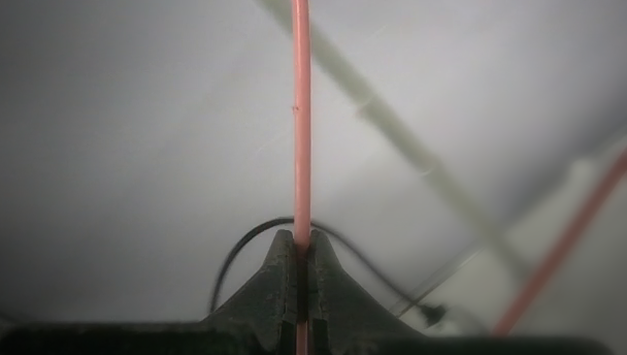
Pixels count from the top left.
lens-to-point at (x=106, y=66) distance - 555 mm
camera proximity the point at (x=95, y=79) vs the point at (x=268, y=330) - the point at (x=268, y=330)
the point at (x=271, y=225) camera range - 687 mm
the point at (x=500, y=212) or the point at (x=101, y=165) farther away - the point at (x=500, y=212)
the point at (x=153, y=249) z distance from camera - 683 mm
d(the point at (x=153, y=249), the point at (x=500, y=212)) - 564 mm
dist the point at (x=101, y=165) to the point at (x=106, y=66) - 140 mm
